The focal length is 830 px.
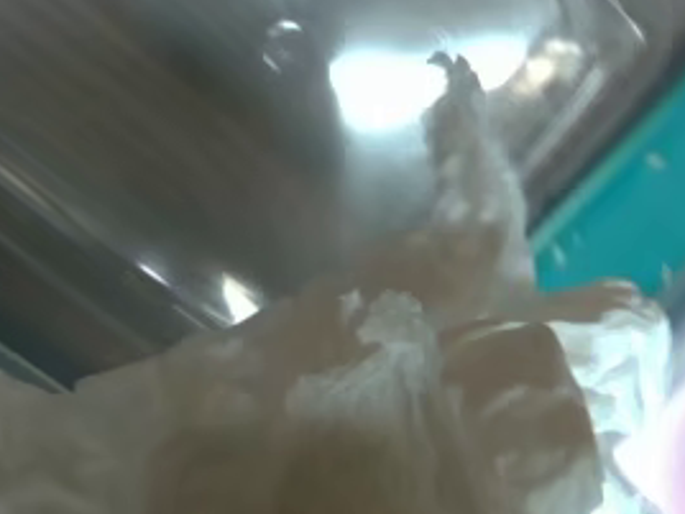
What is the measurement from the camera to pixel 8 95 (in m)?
0.242

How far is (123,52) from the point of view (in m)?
0.244

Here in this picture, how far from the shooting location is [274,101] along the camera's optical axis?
0.840 ft

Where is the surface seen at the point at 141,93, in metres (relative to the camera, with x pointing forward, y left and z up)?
(0.248, 0.061, 0.050)

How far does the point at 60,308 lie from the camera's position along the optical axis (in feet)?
0.868

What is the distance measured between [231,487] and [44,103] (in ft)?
0.633

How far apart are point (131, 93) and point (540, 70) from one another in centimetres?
12.7

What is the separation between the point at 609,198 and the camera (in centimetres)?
28.3

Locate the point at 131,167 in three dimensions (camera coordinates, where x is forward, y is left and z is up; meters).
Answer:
(0.255, 0.066, 0.028)

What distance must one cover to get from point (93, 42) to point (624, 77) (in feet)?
0.545

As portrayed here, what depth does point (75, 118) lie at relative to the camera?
0.247 metres

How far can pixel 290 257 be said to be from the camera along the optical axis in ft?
0.890

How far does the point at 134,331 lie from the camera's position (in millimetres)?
271

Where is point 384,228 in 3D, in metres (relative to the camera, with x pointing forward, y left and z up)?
(0.274, -0.013, 0.009)

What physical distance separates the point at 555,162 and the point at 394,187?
0.053 metres

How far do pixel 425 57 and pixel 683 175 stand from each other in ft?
0.318

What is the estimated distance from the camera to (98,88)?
246mm

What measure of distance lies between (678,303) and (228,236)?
0.157 meters
